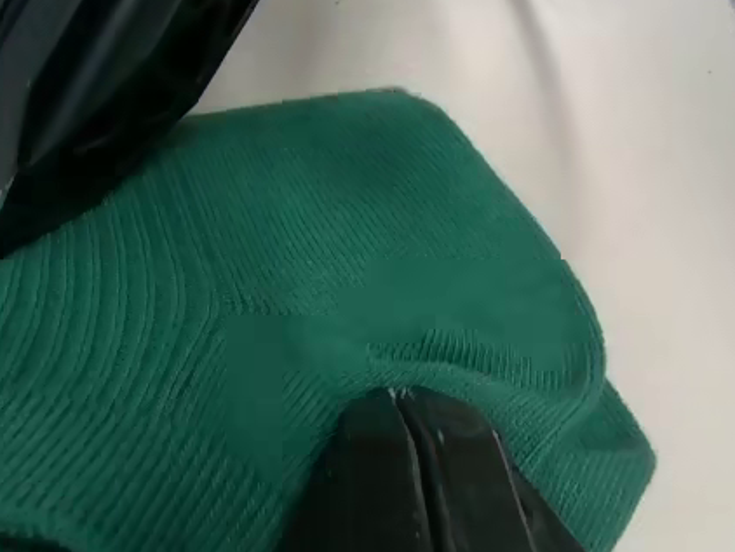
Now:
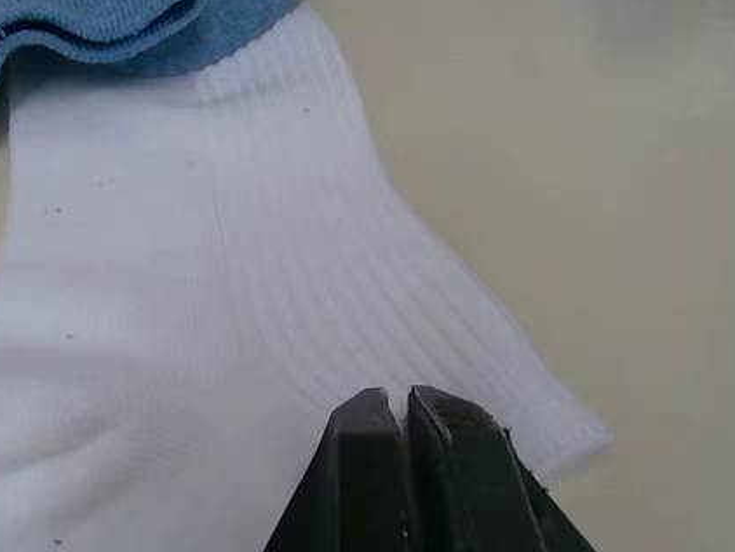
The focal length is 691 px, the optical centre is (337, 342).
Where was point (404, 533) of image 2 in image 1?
on the gripper
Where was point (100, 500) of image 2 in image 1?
out of view
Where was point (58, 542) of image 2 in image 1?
out of view
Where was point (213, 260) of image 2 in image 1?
out of view
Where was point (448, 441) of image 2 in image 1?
on the gripper
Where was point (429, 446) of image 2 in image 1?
on the gripper
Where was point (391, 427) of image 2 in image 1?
on the gripper
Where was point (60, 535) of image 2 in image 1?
out of view
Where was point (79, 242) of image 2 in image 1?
out of view
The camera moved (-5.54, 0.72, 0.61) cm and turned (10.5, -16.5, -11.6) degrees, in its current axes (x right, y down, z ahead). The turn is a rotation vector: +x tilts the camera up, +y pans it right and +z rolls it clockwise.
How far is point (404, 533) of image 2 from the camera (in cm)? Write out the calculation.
Same point in image 1: it moves with the camera, so can't triangulate
Depth by eye ≈ 6.3 cm
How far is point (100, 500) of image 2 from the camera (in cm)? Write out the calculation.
Same point in image 1: out of view, so can't triangulate
Depth by eye ≈ 8.7 cm
